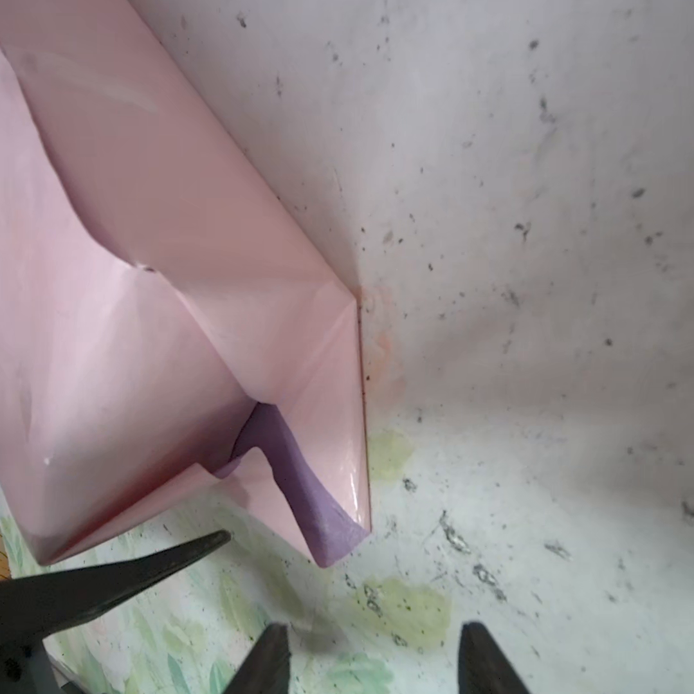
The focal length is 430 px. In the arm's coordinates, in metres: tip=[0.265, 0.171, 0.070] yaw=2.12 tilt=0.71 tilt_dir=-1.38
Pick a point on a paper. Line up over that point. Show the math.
Paper: pixel (68, 292)
Spot straight below the gripper: (483, 532)
Gap right in the picture ≈ -0.089 m
Gap up in the picture ≈ 0.071 m
Picture right, in the arm's axes = (cos(yaw), sin(yaw)) = (cos(2.12), sin(2.12)) = (-0.522, 0.853)
Picture up, in the arm's axes = (-sin(yaw), cos(yaw)) = (-0.853, -0.522)
Move = gap right * picture right + gap up * picture up = -0.089 * (-0.522, 0.853) + 0.071 * (-0.853, -0.522) = (-0.014, -0.113) m
Target = tip + move = (0.265, 0.171) + (-0.014, -0.113) = (0.251, 0.058) m
Distance to move = sqrt((-0.014)^2 + (-0.113)^2) = 0.114 m
Lined up to begin with (within 0.02 m)? 0.114 >= 0.02, so no
